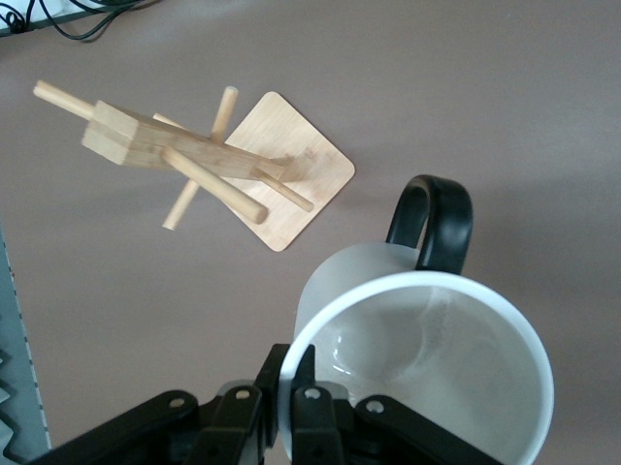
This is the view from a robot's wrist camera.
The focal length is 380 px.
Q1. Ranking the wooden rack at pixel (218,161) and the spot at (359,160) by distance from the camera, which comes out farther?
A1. spot at (359,160)

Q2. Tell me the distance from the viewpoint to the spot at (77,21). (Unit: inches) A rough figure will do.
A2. 21

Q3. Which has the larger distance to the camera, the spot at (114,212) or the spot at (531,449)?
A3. spot at (114,212)

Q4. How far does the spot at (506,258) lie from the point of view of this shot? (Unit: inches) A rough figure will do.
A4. 19

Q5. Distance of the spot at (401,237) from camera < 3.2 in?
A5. No.

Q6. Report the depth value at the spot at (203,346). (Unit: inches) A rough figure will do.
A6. 22

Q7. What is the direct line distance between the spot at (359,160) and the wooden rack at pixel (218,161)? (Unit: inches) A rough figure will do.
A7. 10

